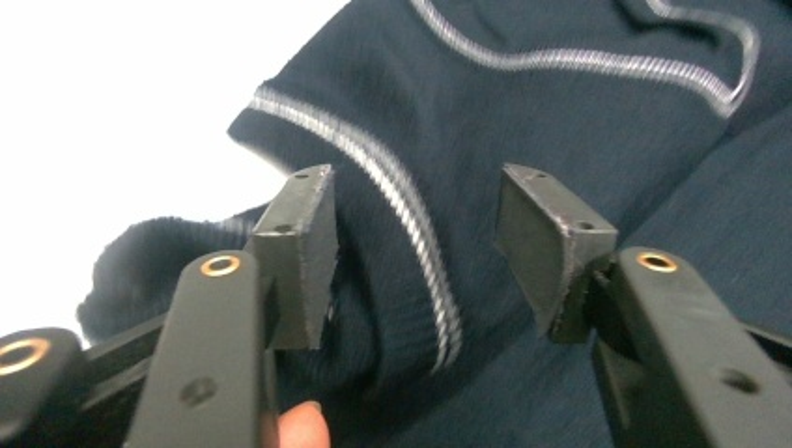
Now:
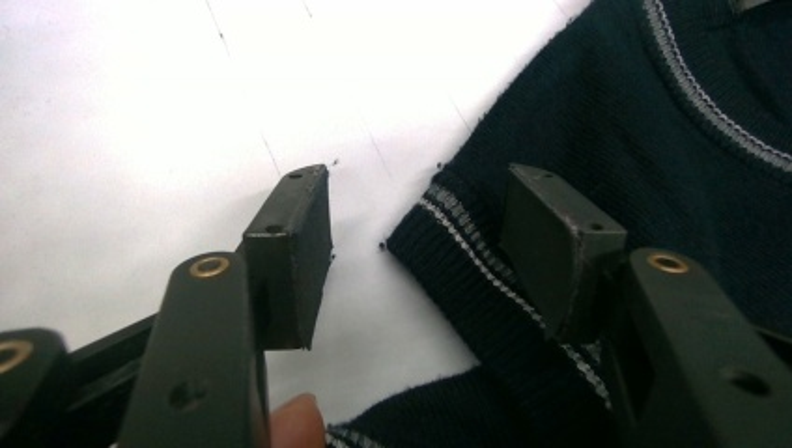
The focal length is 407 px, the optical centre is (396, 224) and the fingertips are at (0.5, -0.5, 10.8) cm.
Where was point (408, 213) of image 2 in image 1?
[241, 111]
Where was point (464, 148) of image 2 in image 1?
[286, 70]
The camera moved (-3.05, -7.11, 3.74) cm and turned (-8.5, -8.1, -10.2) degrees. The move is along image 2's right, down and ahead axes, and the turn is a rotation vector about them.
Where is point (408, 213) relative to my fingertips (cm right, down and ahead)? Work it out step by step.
Same point in image 1: (241, 111)
Lens distortion: small
With the camera's turn undone = (241, 111) rotated by (8.5, 8.1, 10.2) degrees = (325, 27)
Shift in y = 27 - 213 = -186 px
Pixels from centre = 27 - 224 = -197 px
Depth = (focal length * move down - pixels from centre * move ahead) / shift = (407 * (-7.11) - (-197) * 3.74) / (-186) = (-2893.77 - (-736.78)) / (-186) = -2156.99 / (-186) = 11.6 cm
Right of the camera = (x - centre x) * depth / focal length = (408 - 396) * 11.6 / 407 = 0.3 cm
Down from the camera = (y - centre y) * depth / focal length = (213 - 224) * 11.6 / 407 = -0.3 cm
From the fingertips = (right, down, depth) - fingertips = (0.3, -0.3, 11.6) - (0.5, -0.5, 10.8) = (-0.2, 0.2, 0.8) cm
Would closing now pinch that exact spot? maybe
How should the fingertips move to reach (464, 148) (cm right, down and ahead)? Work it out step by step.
Same point in image 1: (286, 70)
Lens distortion: small
With the camera's turn undone = (286, 70) rotated by (8.5, 8.1, 10.2) degrees = (376, -12)
Shift in y = -12 - 148 = -160 px
Pixels from centre = -12 - 224 = -236 px
Depth = (focal length * move down - pixels from centre * move ahead) / shift = (407 * (-7.11) - (-236) * 3.74) / (-160) = (-2893.77 - (-882.64)) / (-160) = -2011.13 / (-160) = 12.6 cm
Right of the camera = (x - centre x) * depth / focal length = (464 - 396) * 12.6 / 407 = 2.1 cm
Down from the camera = (y - centre y) * depth / focal length = (148 - 224) * 12.6 / 407 = -2.4 cm
From the fingertips = (right, down, depth) - fingertips = (2.1, -2.4, 12.6) - (0.5, -0.5, 10.8) = (1.6, -1.9, 1.8) cm
Would closing now pinch that exact spot? no
